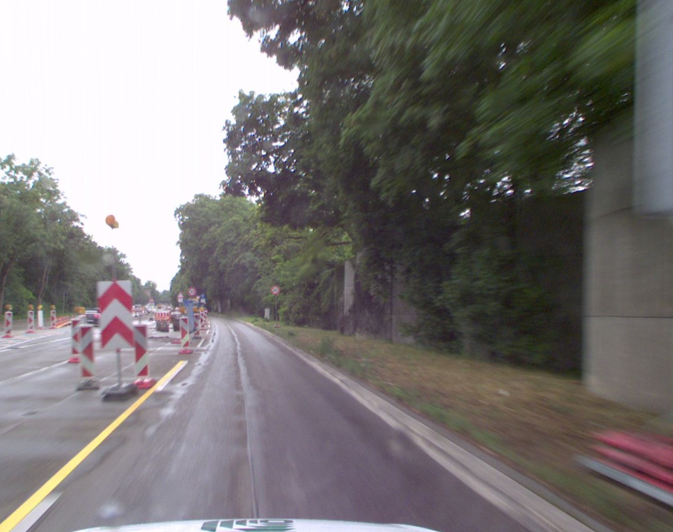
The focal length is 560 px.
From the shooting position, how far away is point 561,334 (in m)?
13.6

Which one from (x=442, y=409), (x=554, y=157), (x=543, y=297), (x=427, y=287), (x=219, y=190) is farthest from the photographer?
(x=219, y=190)

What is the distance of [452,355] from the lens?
16.1 metres

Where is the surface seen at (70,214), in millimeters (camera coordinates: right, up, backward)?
(-28974, 5553, -57387)

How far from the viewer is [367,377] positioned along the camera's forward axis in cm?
1096

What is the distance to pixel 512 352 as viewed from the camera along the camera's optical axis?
1313cm

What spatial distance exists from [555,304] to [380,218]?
7473mm

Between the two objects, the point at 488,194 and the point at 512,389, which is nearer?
the point at 512,389

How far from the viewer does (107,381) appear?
1071 centimetres

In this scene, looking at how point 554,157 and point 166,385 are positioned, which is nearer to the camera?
point 554,157

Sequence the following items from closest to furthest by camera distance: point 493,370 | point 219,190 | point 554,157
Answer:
1. point 554,157
2. point 493,370
3. point 219,190

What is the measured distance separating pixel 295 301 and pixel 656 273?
35.7 meters

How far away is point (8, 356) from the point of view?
53.4 feet

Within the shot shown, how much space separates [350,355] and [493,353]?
142 inches

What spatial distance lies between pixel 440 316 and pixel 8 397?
12.9 metres

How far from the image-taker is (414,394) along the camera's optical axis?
8.66 metres

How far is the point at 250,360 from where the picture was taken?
1606 centimetres

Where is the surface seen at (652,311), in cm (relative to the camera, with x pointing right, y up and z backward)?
(399, -62, -816)

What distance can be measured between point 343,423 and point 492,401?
224 cm

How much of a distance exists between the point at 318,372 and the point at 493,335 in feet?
13.3

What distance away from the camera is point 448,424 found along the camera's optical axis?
6610mm

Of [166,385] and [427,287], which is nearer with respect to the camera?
[166,385]

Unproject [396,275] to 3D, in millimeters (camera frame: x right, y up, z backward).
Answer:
(2370, -430, -25423)
